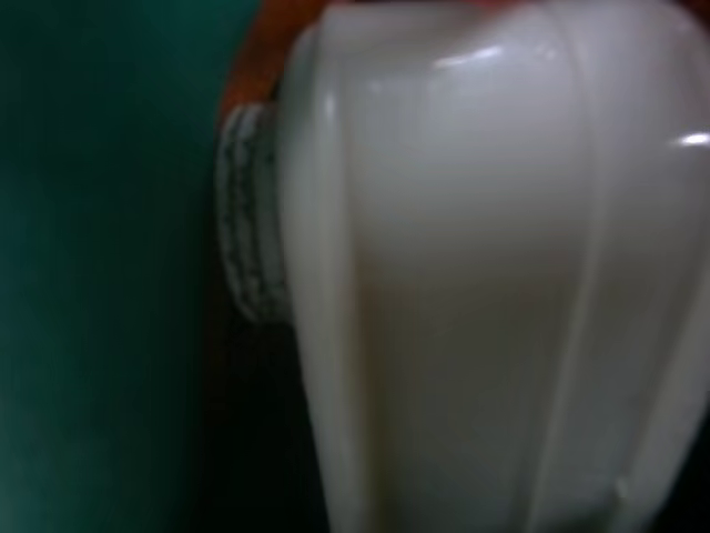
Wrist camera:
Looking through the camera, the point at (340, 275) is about 6.2 cm away.
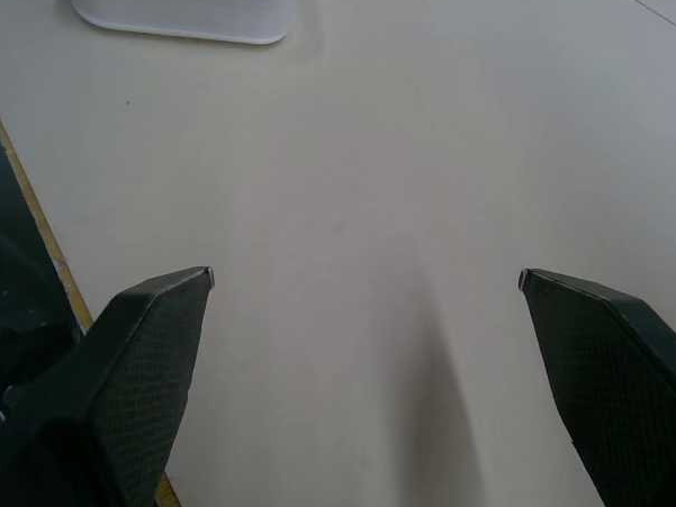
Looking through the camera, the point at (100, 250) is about 12.4 cm away.
